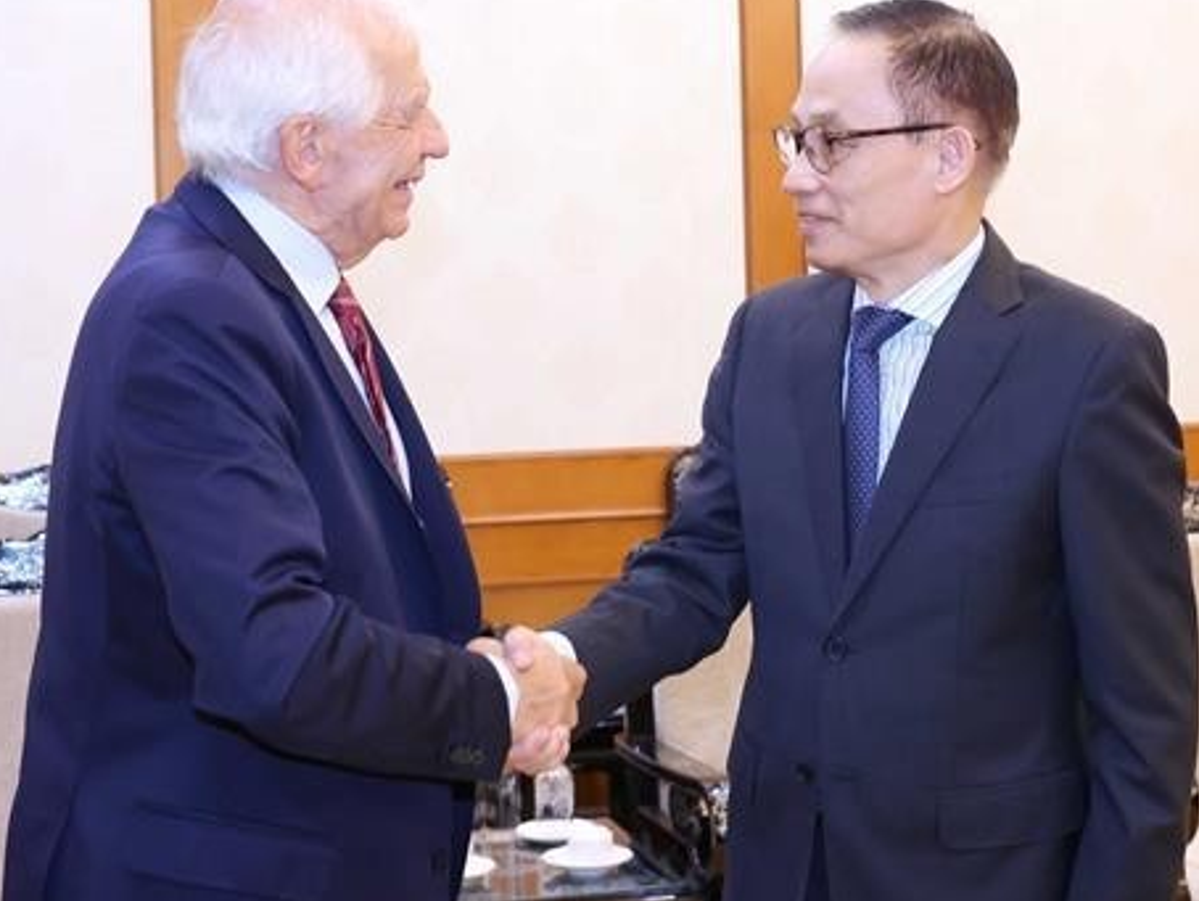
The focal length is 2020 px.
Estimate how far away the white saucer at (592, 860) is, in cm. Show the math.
Edge pixels: (541, 858), (633, 858)
Real span ≈ 16.4 cm
Span in pixels = 633 - 541 = 92 px
Distance from the camera = focal length · real span / span in pixels = 2020 · 16.4 / 92 = 360.1 cm
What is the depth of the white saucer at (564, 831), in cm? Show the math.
Edge pixels: (515, 836), (612, 831)
Real span ≈ 18.1 cm
Span in pixels = √((612 - 515)² + (836 - 831)²) = 97 px
Distance from the camera = focal length · real span / span in pixels = 2020 · 18.1 / 97 = 376.9 cm
